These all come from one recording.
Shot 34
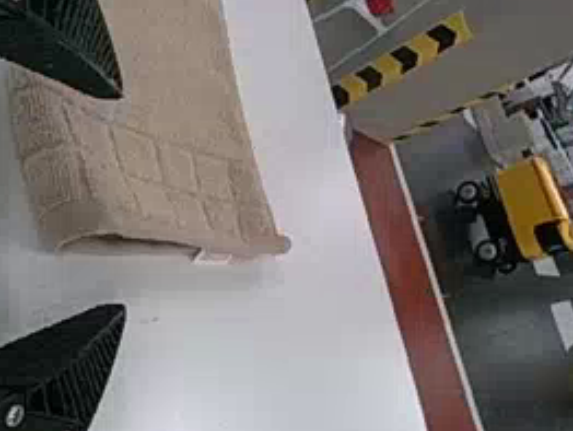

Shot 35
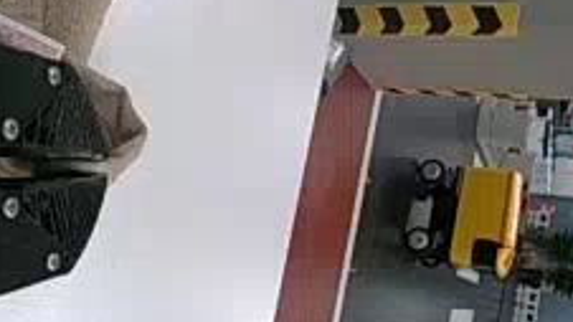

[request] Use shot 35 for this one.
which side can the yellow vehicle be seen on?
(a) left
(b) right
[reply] b
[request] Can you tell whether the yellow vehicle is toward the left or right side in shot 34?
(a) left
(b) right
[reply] b
